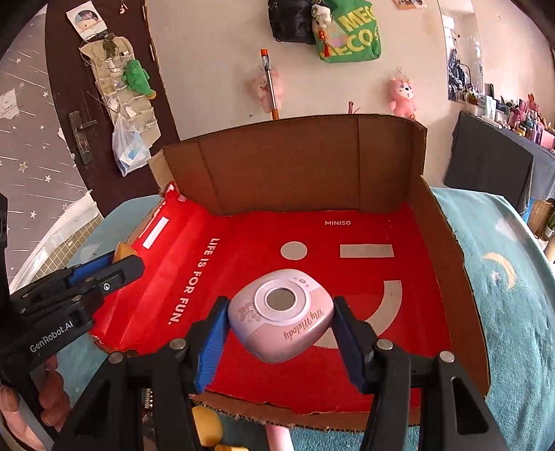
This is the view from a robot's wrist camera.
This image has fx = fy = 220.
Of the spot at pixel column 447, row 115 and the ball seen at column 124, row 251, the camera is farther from the spot at pixel column 447, row 115.
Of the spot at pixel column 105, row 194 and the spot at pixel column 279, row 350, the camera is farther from the spot at pixel column 105, row 194.
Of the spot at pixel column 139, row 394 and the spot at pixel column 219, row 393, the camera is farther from the spot at pixel column 219, row 393.
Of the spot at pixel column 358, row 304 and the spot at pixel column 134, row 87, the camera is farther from the spot at pixel column 134, row 87.
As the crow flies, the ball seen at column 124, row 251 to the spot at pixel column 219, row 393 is 152 mm.
